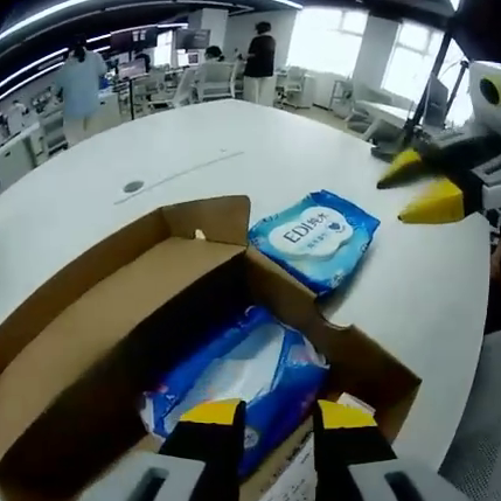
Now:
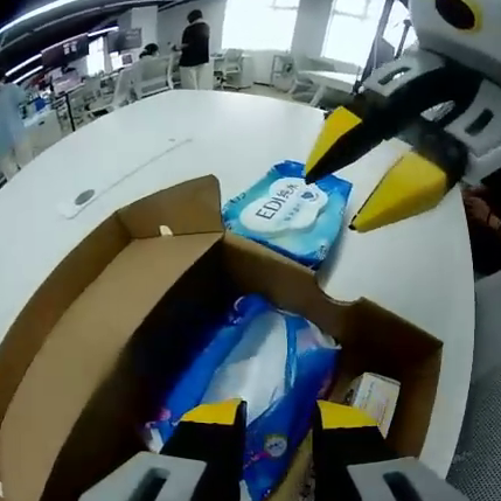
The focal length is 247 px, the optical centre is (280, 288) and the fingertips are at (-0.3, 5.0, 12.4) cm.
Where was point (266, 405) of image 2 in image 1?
[250, 401]
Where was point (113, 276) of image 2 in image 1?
[146, 263]
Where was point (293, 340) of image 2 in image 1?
[286, 352]
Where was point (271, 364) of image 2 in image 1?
[263, 368]
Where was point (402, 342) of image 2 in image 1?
[383, 373]
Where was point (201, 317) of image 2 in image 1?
[211, 315]
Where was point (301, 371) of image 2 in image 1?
[287, 380]
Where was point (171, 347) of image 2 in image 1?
[180, 334]
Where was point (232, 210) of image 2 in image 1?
[263, 228]
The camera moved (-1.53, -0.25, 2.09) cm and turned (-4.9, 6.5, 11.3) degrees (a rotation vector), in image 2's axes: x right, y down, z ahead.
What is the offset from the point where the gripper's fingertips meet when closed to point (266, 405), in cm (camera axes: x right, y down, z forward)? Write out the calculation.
In image 1: (250, 401)
Lens distortion: small
With the camera's turn undone = (250, 401) rotated by (4.9, -6.5, -11.3) degrees = (243, 384)
Parallax in x = 243 − 266 = -23 px
Pixels from centre = 243 − 280 = -37 px
Depth = (focal length × move right − pixels from centre × move ahead) / parallax = (247 × (-1.53) − (-37) × 2.09) / (-23) = (-377.91 − (-77.33)) / (-23) = -300.58 / (-23) = 13.1 cm
Right of the camera ≈ -0.8 cm
Down from the camera ≈ 6.8 cm
From the fingertips = (right, down, depth) − fingertips = (-0.8, 6.8, 13.1) − (-0.3, 5.0, 12.4) = (-0.5, 1.8, 0.7) cm
Would closing now pinch that exact spot? maybe
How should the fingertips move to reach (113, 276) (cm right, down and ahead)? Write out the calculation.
In image 1: (146, 263)
Lens distortion: too large to triangulate
Depth by eye ≈ 17.6 cm
Right of the camera ≈ -14.3 cm
Down from the camera ≈ -1.0 cm
From the fingertips = (right, down, depth) − fingertips = (-14.3, -1.0, 17.6) − (-0.3, 5.0, 12.4) = (-14.0, -6.0, 5.2) cm
Would closing now pinch that exact spot? no
